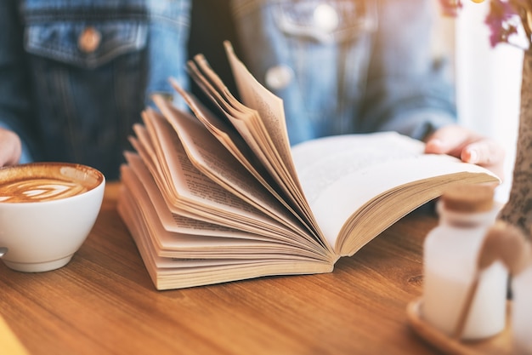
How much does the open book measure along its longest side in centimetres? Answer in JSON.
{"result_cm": 22.8}

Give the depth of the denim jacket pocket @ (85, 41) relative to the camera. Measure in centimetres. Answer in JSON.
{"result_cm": 84.2}

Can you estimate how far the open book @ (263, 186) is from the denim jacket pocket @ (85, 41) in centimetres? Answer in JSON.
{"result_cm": 38.0}

